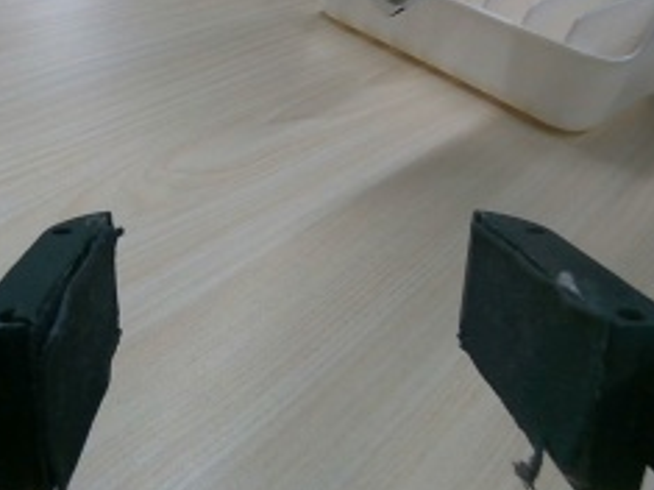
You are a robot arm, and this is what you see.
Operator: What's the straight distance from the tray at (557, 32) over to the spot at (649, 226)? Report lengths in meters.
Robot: 0.128 meters
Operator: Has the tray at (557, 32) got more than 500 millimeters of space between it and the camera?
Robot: no
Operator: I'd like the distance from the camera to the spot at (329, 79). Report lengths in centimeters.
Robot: 37.6 centimeters
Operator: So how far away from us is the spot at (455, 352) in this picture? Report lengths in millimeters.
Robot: 228 millimeters
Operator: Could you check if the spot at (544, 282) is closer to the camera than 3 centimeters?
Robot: no
